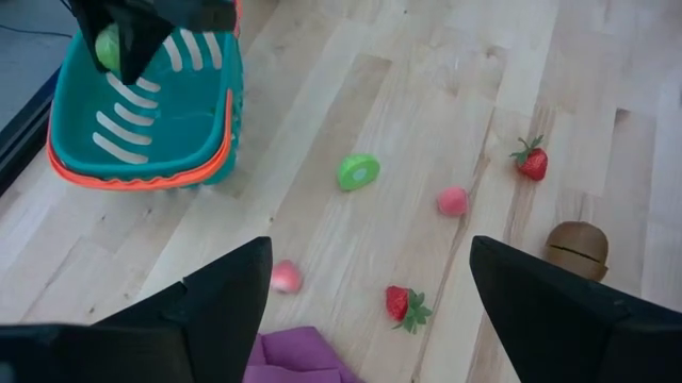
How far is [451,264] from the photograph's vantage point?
35.4 centimetres

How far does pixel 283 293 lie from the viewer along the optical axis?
0.346 m

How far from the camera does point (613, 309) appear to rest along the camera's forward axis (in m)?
0.061

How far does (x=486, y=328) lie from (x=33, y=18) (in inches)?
91.66

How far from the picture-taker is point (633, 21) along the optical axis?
47.5 cm

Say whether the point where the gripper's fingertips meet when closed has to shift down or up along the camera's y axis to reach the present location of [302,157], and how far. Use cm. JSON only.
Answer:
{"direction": "up", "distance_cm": 6.2}

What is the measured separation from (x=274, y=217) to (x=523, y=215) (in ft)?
0.888

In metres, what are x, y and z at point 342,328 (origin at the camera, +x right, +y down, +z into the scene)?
(-0.001, 0.129, 0.333)

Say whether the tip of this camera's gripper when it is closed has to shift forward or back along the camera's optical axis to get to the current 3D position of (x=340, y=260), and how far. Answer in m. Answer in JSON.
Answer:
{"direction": "forward", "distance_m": 0.248}

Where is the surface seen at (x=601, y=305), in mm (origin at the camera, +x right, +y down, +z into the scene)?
(47, 20, 63)

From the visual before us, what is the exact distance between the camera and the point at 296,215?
377mm

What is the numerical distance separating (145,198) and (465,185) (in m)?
0.360

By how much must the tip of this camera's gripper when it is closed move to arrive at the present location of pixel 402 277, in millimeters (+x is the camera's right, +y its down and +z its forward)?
(49, 65, 241)

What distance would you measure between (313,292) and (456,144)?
0.770ft

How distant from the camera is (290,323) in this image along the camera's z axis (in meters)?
0.335

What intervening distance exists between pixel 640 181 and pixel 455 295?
0.837 feet

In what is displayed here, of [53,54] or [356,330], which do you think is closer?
[356,330]

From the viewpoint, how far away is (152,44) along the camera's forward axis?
0.935ft

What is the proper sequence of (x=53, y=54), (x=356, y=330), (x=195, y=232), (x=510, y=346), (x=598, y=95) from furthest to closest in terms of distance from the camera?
1. (x=53, y=54)
2. (x=598, y=95)
3. (x=195, y=232)
4. (x=356, y=330)
5. (x=510, y=346)

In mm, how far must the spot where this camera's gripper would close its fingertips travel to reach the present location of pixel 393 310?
227

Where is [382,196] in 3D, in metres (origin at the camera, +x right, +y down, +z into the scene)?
(0.042, 0.002, 0.383)

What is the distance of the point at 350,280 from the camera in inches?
13.77

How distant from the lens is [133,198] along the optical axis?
0.387 metres

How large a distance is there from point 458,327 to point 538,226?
141mm

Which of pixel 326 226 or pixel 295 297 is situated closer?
pixel 295 297

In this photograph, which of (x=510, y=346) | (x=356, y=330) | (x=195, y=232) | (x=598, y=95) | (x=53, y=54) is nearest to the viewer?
(x=510, y=346)

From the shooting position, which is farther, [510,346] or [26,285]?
[26,285]
